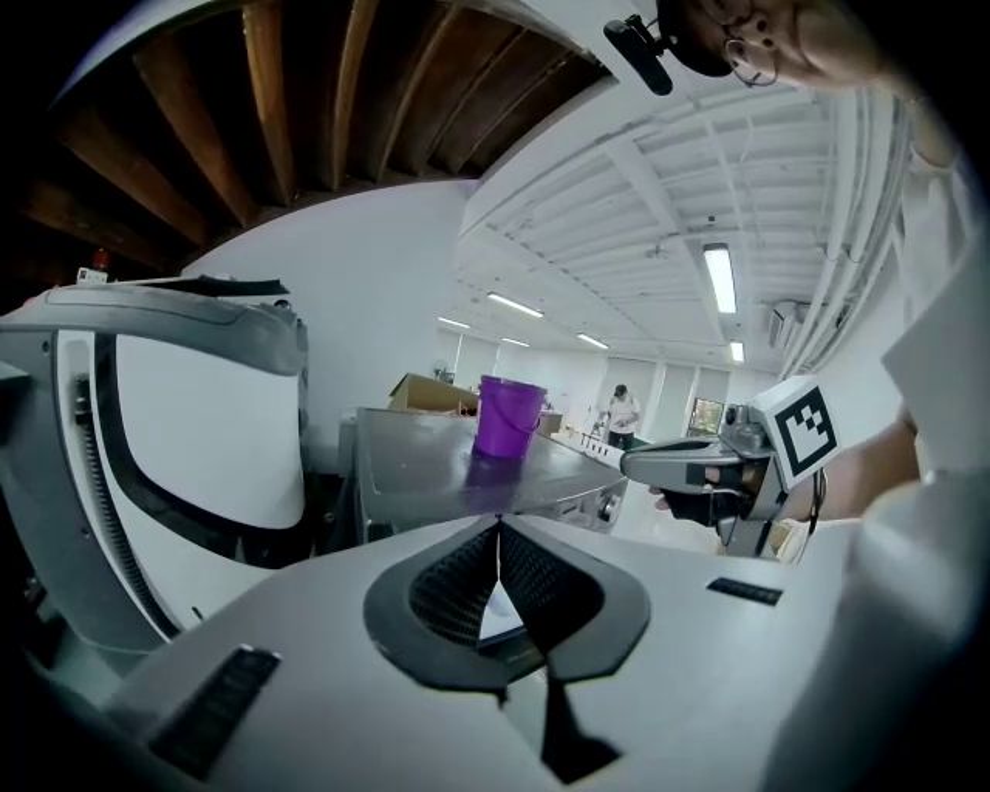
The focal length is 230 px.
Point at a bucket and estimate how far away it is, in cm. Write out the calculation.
Location: (506, 413)
Edge pixels: (478, 414), (536, 426)
Size in the image = √((536 − 478)² + (426 − 414)²) = 59 px
True size ≈ 13.3 cm
Depth = focal length × true size ÷ size in the image = 230 × 13.3 ÷ 59 = 51.8 cm
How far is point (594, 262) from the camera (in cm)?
249.4
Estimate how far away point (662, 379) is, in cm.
505.9
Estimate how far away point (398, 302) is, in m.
1.471
